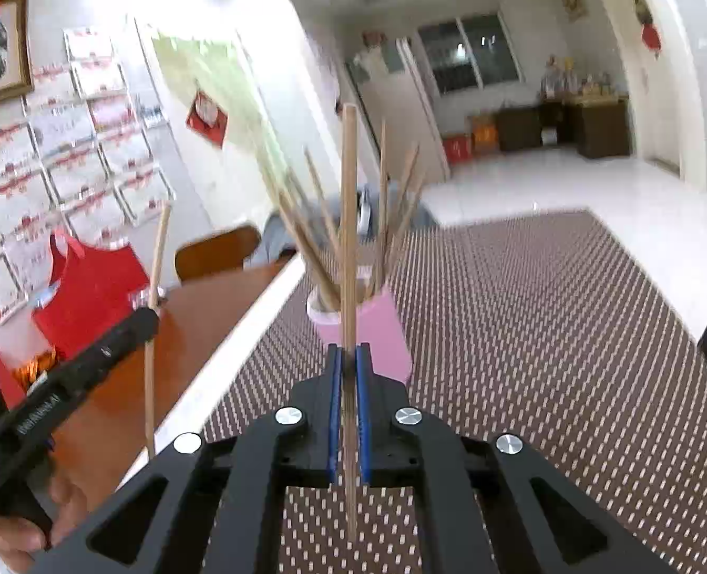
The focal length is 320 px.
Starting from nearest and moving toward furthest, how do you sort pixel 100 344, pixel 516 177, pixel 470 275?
pixel 100 344 → pixel 470 275 → pixel 516 177

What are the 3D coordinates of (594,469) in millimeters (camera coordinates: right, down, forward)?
(182, 141, 165)

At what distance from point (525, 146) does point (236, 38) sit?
367.0cm

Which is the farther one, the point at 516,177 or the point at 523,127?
the point at 523,127

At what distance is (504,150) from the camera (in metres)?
3.746

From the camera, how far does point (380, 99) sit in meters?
3.160

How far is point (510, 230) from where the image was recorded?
529 mm

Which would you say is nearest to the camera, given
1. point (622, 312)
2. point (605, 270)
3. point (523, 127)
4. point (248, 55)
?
point (622, 312)

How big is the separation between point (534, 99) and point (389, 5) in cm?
243.8

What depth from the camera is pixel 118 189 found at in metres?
0.998

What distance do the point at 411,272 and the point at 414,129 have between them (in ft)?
10.744

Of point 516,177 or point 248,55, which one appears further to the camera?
point 516,177

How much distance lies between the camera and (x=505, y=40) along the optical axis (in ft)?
10.347

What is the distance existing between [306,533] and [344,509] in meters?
0.038

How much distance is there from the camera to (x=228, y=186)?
1.798m

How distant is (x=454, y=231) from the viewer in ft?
1.976

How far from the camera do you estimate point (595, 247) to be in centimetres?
39.3

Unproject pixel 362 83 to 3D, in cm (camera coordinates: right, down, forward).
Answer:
(10.9, -226.1, 309.9)

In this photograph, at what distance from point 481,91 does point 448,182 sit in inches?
69.34

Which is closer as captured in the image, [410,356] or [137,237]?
[410,356]

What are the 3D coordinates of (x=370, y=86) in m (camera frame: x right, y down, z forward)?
(0.196, -2.212, 3.105)

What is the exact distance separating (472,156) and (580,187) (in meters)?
2.144

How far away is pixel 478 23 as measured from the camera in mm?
3133
